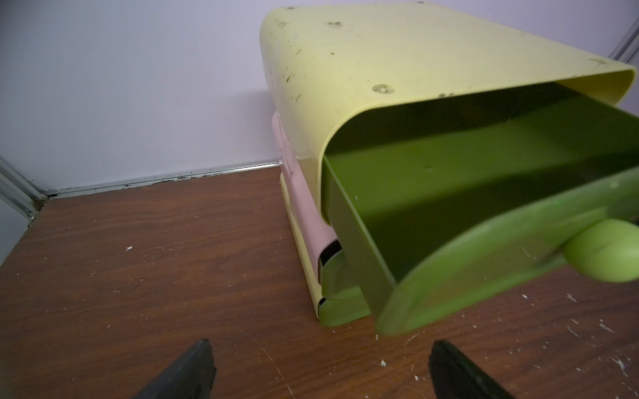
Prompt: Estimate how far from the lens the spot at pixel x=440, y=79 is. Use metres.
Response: About 0.105 m.

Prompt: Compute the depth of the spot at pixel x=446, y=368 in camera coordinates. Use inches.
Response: About 3.1 in.

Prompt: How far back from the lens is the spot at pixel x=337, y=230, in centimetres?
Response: About 11.1 cm.

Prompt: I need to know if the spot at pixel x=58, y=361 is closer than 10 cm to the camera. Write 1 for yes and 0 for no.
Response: 0

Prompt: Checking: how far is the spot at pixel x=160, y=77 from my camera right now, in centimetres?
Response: About 33.1 cm.

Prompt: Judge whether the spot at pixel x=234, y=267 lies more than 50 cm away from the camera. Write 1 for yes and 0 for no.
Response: 0

